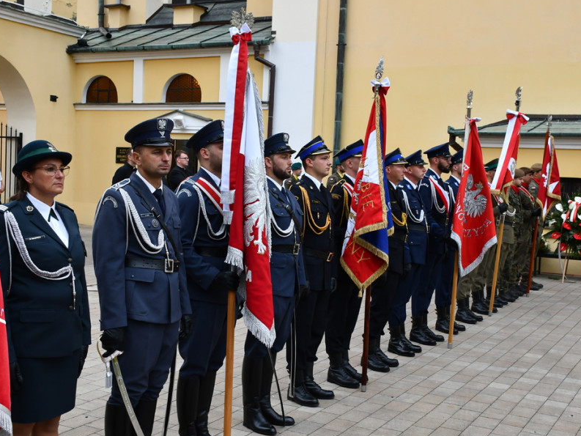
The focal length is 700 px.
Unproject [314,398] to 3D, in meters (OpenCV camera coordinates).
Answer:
(0.20, 1.48, 5.67)

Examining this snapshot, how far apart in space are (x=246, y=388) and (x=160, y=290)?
1.46 meters

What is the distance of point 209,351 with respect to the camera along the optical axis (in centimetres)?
441

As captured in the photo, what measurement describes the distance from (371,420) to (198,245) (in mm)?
2026

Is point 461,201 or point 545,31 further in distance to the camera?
point 545,31

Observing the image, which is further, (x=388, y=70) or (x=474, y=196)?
(x=388, y=70)

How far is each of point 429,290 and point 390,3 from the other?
9.83 m

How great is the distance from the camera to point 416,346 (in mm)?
7636

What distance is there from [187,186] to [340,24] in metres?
12.9

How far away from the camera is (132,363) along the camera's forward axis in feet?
12.3

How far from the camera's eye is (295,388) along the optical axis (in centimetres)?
572

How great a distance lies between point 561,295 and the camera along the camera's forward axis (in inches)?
462

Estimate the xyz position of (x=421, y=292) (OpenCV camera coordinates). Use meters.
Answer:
(1.50, 0.86, 7.98)

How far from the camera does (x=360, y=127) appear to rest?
16609 mm

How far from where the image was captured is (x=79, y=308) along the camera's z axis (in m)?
3.41

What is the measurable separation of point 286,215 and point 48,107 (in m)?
14.5

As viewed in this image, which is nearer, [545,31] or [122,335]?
[122,335]

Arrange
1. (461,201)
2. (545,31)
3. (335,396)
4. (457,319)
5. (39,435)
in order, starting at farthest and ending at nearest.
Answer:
(545,31)
(457,319)
(461,201)
(335,396)
(39,435)

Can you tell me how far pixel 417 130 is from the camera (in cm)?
1585

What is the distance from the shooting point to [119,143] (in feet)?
60.3

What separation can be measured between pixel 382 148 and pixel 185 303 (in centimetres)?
275

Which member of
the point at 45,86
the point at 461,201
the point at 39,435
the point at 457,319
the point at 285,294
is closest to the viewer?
the point at 39,435

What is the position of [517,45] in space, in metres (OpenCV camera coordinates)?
(4.81, -3.66, 14.88)
